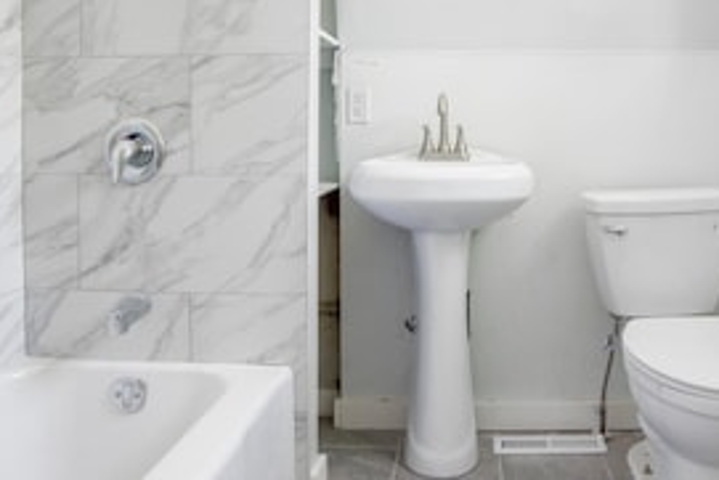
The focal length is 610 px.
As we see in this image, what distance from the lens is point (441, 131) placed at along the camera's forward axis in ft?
5.57

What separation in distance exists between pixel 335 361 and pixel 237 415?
2.46 ft

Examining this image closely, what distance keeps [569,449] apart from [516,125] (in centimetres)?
93

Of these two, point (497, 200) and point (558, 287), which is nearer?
point (497, 200)

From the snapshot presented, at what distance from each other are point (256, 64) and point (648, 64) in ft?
3.83

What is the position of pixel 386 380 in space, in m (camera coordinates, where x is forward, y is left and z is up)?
(2.01, -0.10, -0.40)

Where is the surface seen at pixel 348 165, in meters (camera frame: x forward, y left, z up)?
(1.88, 0.02, 0.24)

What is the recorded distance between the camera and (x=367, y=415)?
203cm

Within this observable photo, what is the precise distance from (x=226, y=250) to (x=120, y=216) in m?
0.28

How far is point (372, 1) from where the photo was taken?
1797 mm

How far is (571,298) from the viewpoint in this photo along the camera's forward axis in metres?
1.88

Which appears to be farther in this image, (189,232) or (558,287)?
(558,287)

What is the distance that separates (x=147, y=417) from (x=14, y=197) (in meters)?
0.62

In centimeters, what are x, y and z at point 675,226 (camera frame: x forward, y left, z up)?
(157, -85, 4)

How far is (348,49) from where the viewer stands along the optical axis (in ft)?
6.01

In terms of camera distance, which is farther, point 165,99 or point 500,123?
point 500,123

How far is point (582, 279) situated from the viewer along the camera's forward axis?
73.4 inches

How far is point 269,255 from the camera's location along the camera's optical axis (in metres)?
1.55

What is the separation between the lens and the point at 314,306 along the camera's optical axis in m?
1.59

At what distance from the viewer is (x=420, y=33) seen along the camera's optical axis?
1.79 m

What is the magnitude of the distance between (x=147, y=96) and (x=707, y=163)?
1594mm
